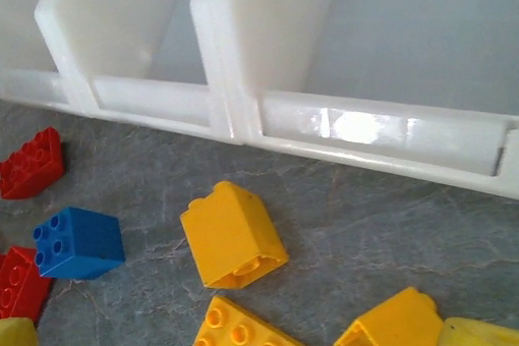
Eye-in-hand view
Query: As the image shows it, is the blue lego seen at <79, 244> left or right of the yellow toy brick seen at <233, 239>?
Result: left
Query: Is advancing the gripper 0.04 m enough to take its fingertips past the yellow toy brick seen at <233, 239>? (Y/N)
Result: N
